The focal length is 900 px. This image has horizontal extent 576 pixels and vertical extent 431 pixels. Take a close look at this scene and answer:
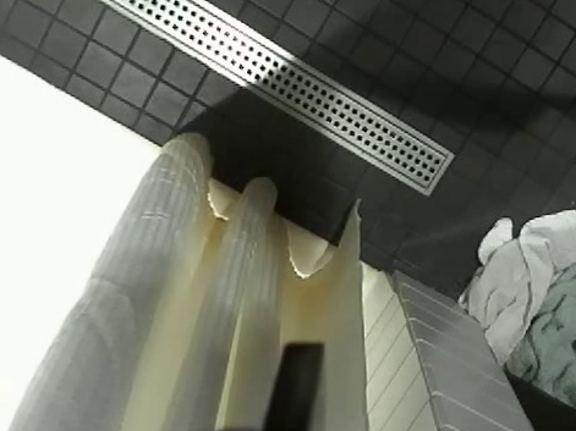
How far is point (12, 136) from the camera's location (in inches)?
53.27

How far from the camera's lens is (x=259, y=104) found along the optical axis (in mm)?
1578

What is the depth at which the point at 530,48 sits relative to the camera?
1.553 meters

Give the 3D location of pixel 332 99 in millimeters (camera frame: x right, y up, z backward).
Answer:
(79, 199, -1574)

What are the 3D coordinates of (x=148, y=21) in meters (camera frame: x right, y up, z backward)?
(-0.219, 0.311, -1.522)

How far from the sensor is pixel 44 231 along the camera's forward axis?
1.371 m

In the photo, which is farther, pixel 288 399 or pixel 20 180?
pixel 20 180

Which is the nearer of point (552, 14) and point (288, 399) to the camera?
point (288, 399)

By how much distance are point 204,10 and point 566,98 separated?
64.1cm

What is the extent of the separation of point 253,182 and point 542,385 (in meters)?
0.682

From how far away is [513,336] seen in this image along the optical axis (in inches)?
67.28

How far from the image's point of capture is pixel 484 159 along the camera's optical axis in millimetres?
1611

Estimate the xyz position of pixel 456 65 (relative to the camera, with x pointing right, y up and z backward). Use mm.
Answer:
(295, 262, -1564)

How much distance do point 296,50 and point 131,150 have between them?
35.5 centimetres

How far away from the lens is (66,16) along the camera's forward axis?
59.94 inches

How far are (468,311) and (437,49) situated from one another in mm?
507

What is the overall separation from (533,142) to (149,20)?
0.689m

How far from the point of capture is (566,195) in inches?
63.94

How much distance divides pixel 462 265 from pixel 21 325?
0.779 m

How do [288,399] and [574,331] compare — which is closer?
[288,399]

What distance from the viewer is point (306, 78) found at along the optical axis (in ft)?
5.142
